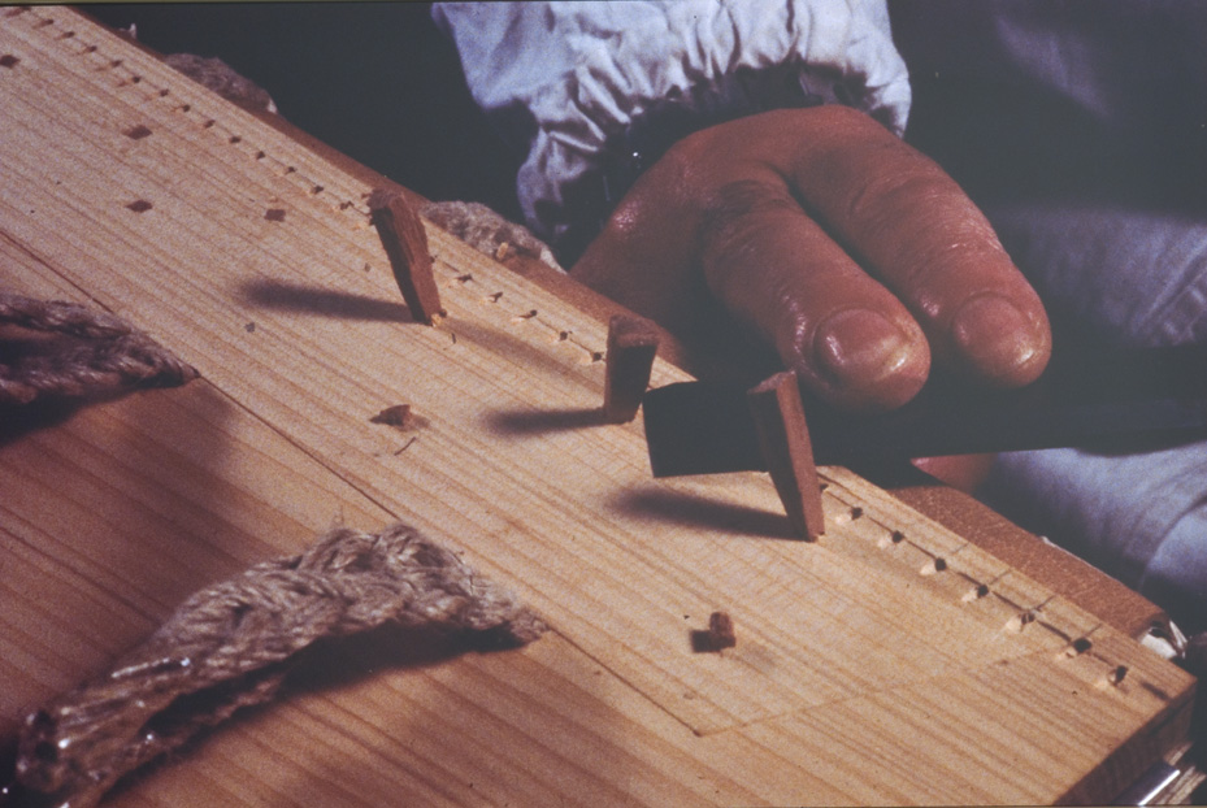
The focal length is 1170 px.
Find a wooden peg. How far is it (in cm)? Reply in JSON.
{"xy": [789, 451], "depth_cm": 23.7}
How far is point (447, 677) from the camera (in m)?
0.228
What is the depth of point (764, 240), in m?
0.322
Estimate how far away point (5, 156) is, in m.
0.319
